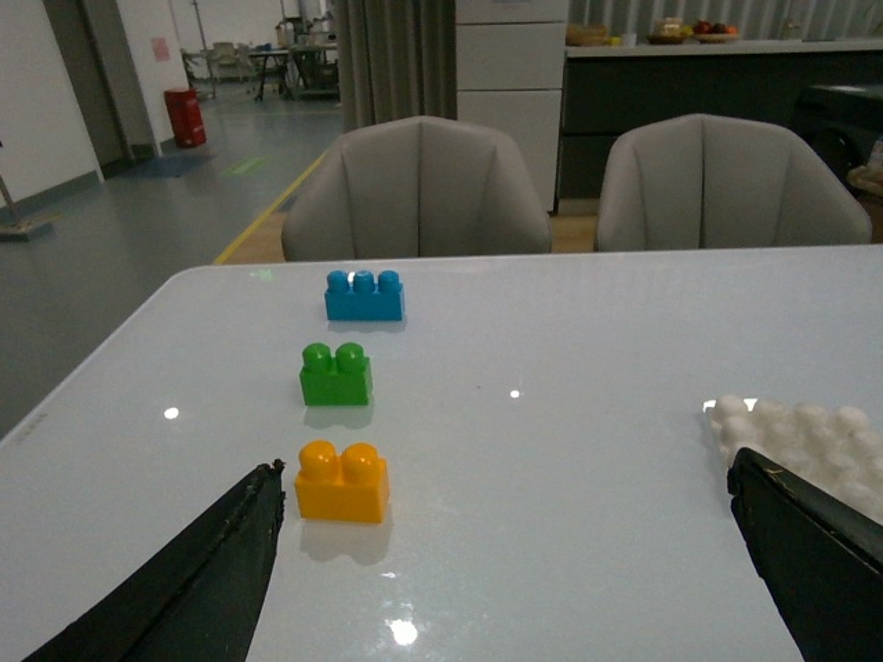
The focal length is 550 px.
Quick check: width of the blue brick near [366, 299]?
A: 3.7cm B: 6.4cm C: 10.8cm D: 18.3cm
B: 6.4cm

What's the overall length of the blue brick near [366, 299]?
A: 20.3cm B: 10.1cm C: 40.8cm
B: 10.1cm

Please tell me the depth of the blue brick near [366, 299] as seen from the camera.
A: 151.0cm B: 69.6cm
B: 69.6cm

